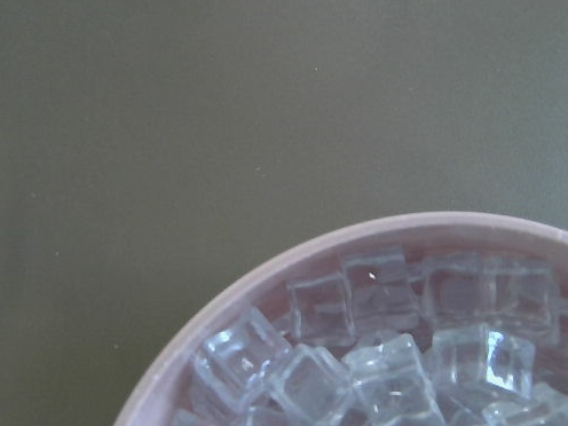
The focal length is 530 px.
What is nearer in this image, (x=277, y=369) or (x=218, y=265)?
(x=277, y=369)

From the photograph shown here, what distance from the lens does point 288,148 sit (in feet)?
0.793

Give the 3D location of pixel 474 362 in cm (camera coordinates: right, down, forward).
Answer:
(6.2, 4.9, 17.6)

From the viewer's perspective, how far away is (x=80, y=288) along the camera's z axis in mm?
232

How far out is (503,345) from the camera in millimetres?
176

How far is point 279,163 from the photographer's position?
0.241 metres

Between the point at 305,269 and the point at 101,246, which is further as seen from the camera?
the point at 101,246

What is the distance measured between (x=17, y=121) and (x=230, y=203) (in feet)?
0.334

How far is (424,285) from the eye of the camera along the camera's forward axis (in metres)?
0.179

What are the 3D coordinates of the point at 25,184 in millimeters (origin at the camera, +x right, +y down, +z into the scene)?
(-114, -12, 232)

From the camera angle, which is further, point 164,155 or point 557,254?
point 164,155

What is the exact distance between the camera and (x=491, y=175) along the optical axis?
248 millimetres

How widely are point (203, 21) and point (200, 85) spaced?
30 mm

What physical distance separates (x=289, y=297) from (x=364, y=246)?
31 mm

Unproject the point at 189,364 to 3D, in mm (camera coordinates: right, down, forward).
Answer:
(-30, 47, 166)

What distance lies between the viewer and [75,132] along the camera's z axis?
23.5 cm

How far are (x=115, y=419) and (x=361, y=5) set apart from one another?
21.8 centimetres

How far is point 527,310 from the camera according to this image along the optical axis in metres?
0.174

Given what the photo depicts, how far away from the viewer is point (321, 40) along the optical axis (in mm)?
245

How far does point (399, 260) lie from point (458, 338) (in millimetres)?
32

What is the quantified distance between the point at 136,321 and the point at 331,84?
13.9 cm
